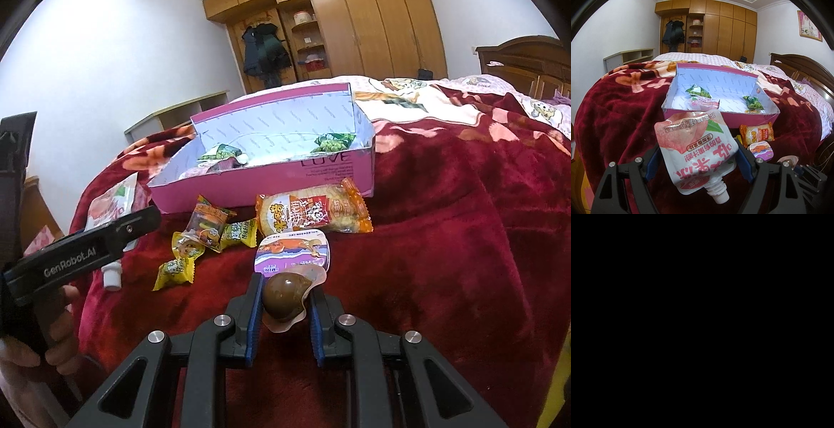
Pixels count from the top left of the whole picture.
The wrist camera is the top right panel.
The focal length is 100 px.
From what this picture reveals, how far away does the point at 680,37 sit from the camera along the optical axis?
2380mm

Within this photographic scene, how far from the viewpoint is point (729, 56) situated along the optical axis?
2471 mm

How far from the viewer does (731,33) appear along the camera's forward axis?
2.052m

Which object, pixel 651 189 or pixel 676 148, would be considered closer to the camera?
pixel 676 148

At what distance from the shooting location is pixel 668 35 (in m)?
2.328

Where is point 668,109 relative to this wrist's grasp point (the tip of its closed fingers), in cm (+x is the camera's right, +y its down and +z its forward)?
(-5.2, -4.0, 4.4)

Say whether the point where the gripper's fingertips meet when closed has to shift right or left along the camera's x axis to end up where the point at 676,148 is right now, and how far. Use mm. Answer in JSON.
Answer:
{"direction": "left", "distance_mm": 18}

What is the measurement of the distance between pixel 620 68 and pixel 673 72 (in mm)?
291

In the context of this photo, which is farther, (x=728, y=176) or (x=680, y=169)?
(x=728, y=176)

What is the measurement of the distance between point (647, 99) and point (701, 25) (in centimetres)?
311.0

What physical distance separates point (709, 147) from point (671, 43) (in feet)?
11.012

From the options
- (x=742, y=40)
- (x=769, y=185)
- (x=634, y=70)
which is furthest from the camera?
(x=742, y=40)

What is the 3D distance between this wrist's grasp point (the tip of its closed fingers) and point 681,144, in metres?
0.049

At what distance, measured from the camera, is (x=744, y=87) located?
0.322 meters

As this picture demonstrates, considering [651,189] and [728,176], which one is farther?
[728,176]

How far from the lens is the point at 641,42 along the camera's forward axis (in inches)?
63.64

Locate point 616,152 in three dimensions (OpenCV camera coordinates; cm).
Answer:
(-16.3, 8.0, 14.0)

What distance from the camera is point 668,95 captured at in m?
0.213

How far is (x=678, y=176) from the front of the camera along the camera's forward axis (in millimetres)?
71

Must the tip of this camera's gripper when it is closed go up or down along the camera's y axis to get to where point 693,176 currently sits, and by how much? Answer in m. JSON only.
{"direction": "down", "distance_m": 0.018}

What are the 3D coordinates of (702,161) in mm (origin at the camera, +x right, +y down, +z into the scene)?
(3, 41, 78)

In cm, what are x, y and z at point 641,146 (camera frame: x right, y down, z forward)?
(-10.6, 6.4, 16.2)

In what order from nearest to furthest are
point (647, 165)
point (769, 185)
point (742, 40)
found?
point (647, 165) → point (769, 185) → point (742, 40)

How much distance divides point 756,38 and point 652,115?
11.218ft

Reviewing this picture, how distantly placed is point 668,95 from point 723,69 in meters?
0.186

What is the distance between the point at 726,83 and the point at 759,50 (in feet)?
9.631

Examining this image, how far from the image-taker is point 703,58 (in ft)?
2.937
